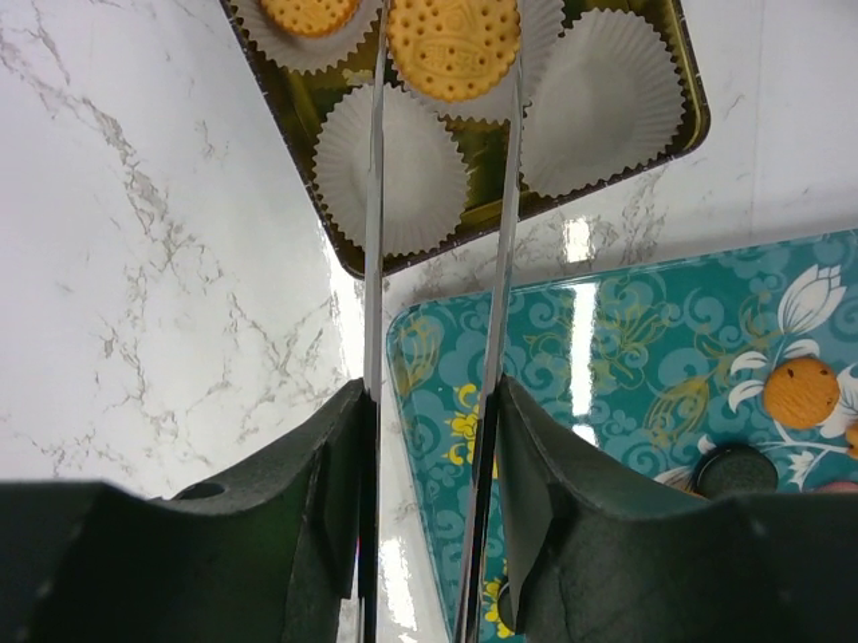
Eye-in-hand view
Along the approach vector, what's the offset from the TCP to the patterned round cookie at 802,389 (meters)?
0.078m.

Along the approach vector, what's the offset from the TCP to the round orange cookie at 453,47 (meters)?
0.109m.

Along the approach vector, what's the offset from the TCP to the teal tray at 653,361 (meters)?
0.093m.

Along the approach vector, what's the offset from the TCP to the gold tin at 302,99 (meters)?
0.152m.

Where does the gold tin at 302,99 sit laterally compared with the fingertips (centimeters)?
Left 6.0cm.

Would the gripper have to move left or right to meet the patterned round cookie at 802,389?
Right.

